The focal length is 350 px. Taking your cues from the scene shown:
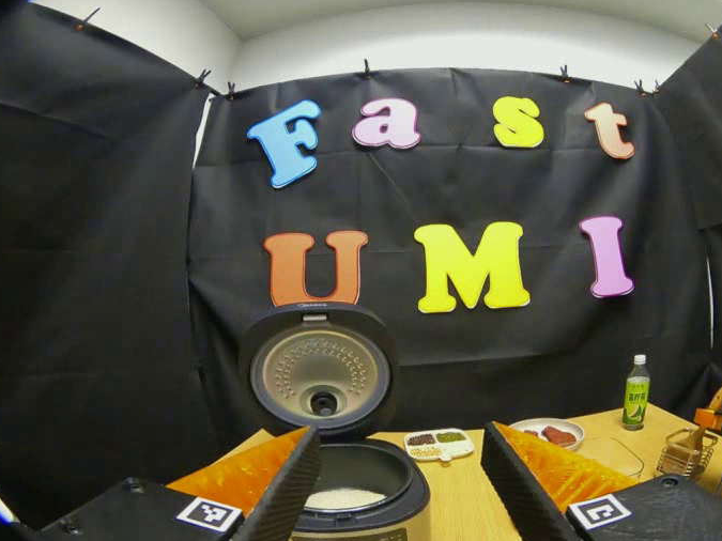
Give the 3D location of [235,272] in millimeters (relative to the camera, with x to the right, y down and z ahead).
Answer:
(-397, 3, 1024)

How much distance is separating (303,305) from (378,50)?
4.428ft

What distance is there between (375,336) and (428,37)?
1.467 meters

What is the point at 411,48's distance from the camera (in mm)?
1139

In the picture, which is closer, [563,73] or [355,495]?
[355,495]

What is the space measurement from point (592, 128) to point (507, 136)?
359 millimetres

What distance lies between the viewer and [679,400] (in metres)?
0.688

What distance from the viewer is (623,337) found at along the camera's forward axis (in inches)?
32.26

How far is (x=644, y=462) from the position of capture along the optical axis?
37.8cm

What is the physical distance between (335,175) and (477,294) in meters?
0.613

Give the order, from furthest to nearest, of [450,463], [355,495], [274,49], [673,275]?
1. [274,49]
2. [673,275]
3. [450,463]
4. [355,495]

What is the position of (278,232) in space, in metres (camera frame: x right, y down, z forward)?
(-0.262, -0.136, 1.049)

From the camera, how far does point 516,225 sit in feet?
3.206

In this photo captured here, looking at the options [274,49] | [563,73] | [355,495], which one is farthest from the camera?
[274,49]

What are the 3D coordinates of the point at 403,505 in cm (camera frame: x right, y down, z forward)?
(3.5, 29.3, 28.8)

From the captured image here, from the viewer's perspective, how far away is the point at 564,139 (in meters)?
0.958

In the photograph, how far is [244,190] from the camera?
108.0cm

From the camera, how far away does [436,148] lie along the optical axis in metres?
1.021

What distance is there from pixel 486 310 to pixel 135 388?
1.079 metres

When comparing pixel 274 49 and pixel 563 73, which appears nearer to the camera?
pixel 563 73

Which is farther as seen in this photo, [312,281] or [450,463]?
[312,281]

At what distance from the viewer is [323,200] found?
1.056 meters

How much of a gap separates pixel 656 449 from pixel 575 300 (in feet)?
1.916
